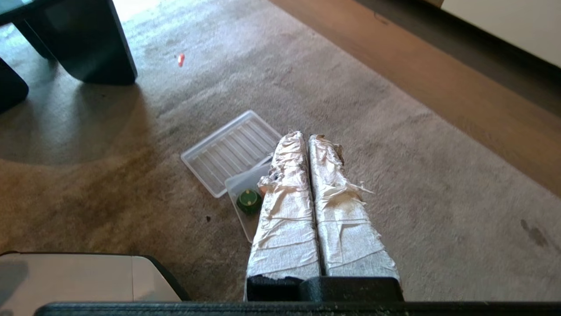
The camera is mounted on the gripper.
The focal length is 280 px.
1. Pixel x=146, y=135 vs pixel x=453, y=237, which is nearer the lens?
Pixel x=453, y=237
2. what is distance of pixel x=131, y=190 to the camera
Roughly 0.784 metres
3. I need to know if pixel x=446, y=44 is closer than 0.5 metres to the camera. Answer yes or no.
No
4. Does pixel x=246, y=182 lie beyond 0.3 metres of the camera? Answer yes or no.
Yes
5. Report the depth value at pixel x=62, y=35.
Roughly 0.849 metres
